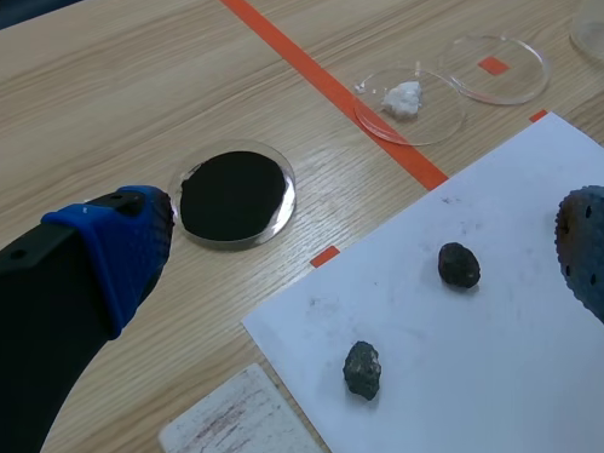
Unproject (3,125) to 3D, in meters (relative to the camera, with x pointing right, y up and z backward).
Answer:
(-0.238, 0.081, -0.385)

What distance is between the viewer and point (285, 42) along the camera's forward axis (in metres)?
0.43

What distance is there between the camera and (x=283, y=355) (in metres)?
0.27

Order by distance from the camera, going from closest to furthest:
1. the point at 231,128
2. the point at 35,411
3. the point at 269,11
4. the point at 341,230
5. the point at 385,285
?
the point at 35,411
the point at 385,285
the point at 341,230
the point at 231,128
the point at 269,11

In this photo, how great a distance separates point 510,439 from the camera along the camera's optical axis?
242 mm

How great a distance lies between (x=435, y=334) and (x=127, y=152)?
0.839 feet

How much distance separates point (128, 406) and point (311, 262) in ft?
0.43

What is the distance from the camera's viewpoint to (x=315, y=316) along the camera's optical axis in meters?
0.28

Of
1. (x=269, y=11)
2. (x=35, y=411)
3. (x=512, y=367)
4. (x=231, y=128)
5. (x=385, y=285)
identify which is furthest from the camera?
(x=269, y=11)

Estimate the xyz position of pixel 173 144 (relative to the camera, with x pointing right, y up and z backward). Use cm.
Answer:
(-9.7, 6.2, -36.5)

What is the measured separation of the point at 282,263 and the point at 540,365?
161 millimetres

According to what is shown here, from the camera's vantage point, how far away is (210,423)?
24.1 cm

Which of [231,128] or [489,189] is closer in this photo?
[489,189]

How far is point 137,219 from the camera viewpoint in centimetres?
9.7

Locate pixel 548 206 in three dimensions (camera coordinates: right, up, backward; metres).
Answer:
(0.171, 0.014, -0.319)

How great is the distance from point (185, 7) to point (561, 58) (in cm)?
35.6

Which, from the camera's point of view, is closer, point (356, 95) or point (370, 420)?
point (370, 420)

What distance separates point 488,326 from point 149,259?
229mm

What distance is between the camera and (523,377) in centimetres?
25.8

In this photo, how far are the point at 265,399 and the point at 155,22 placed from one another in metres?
0.37

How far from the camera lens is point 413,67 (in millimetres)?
405

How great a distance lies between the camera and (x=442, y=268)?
0.29 metres

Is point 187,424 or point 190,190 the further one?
point 190,190
